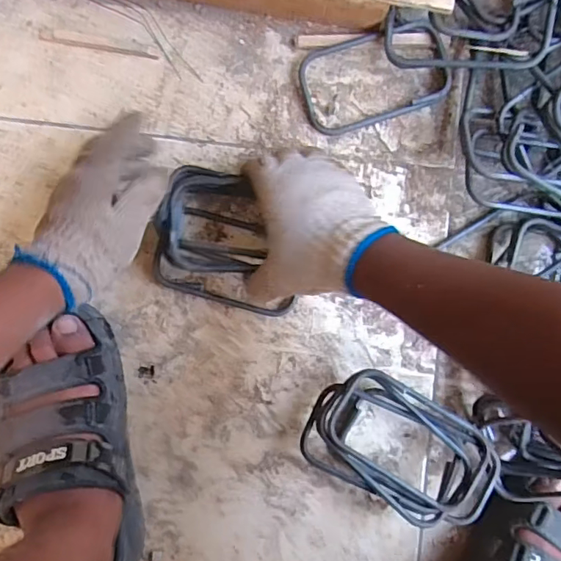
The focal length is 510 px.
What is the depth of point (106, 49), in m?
0.49
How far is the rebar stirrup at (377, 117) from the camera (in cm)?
49.6
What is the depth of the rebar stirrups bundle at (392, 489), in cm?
48.3
